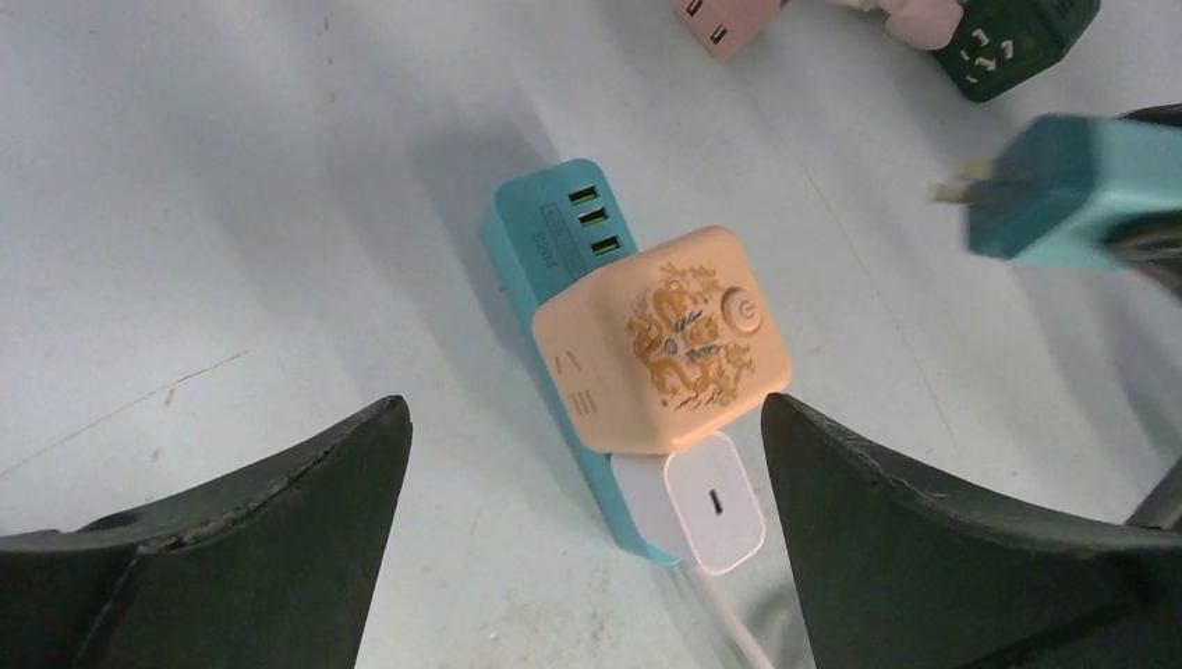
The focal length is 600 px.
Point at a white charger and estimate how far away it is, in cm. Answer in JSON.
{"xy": [687, 491], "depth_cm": 18.4}
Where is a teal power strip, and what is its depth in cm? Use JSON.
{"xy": [555, 233], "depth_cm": 22.9}
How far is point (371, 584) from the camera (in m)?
0.122
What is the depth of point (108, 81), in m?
0.212
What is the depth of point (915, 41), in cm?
34.5
